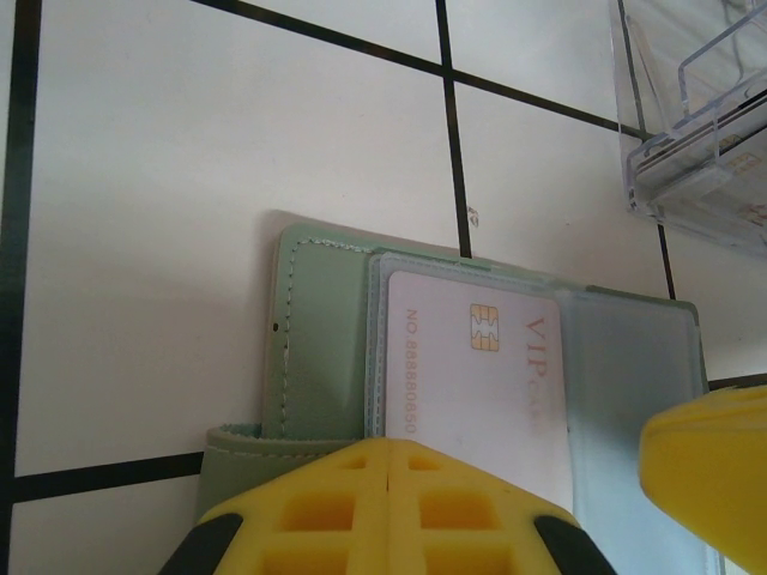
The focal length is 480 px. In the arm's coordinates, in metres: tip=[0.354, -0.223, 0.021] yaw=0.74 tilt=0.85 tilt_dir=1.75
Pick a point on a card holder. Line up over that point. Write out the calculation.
Card holder: at (318, 347)
Spot straight below the gripper: (358, 456)
Gap right in the picture ≈ -0.011 m
Gap up in the picture ≈ 0.024 m
Picture right, in the arm's axes = (cos(yaw), sin(yaw)) = (cos(0.74), sin(0.74)) = (0.738, 0.674)
Picture up, in the arm's axes = (-sin(yaw), cos(yaw)) = (-0.674, 0.738)
Move = gap right × picture right + gap up × picture up = -0.011 × (0.738, 0.674) + 0.024 × (-0.674, 0.738) = (-0.024, 0.010) m
Target = tip + move = (0.354, -0.223) + (-0.024, 0.010) = (0.330, -0.213) m
Length of the move = √((-0.024)² + 0.010²) = 0.026 m
Already lined up (within 0.02 m)? 0.026 ≥ 0.02, so no
